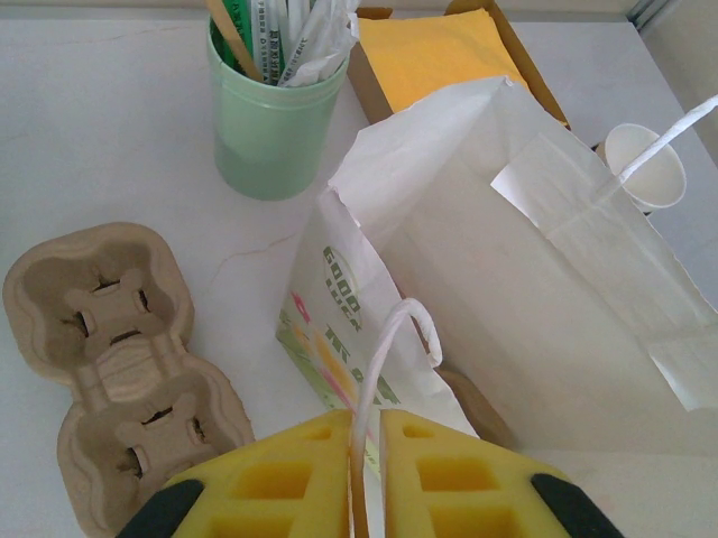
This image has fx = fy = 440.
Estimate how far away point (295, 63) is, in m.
0.311
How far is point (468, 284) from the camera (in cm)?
31.4
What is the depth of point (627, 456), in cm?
26.0
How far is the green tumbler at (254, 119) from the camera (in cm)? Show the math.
Physical size ≈ 9.3 cm
Edges: (213, 110), (325, 135)
Apparent size = √((325 − 213)² + (135 − 110)²) = 115 px
Depth = focal length × physical size / apparent size = 440 × 9.3 / 115 = 35.6 cm
